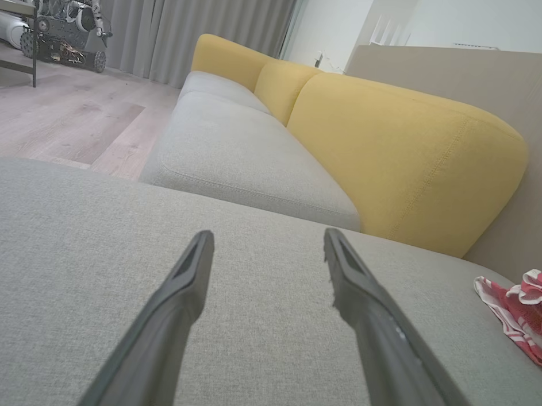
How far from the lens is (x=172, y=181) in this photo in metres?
0.582

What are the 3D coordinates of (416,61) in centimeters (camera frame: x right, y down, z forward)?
(63.4, -61.8, 123.3)

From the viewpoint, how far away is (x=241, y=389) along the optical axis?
7.75 inches

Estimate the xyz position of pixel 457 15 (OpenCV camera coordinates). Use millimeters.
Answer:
(925, -933, 1389)

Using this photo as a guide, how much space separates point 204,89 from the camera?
1.619 meters

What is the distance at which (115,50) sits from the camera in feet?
10.210

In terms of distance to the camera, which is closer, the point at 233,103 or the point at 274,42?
the point at 233,103

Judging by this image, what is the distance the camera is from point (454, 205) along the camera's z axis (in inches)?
27.22

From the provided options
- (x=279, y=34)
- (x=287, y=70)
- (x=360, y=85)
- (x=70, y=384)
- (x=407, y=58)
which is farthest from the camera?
(x=279, y=34)

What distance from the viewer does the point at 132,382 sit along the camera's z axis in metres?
0.053

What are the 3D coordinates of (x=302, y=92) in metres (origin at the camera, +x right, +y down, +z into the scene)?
(0.169, -0.603, 1.557)

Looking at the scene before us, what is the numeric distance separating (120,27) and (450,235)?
370.1cm

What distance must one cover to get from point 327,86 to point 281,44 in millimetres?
2562

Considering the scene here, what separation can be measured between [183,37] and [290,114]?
91.12 inches

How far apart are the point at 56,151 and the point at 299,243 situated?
1.211 m

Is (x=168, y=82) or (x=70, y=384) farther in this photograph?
(x=168, y=82)

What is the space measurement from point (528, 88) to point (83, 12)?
335.3cm

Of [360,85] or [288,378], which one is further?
[360,85]

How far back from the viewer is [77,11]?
2545 millimetres

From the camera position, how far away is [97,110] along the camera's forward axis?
1.756 meters

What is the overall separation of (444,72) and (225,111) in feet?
2.826

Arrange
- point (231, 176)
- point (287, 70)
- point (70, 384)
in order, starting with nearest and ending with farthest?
point (70, 384), point (231, 176), point (287, 70)

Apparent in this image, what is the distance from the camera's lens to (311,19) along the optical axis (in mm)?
2610
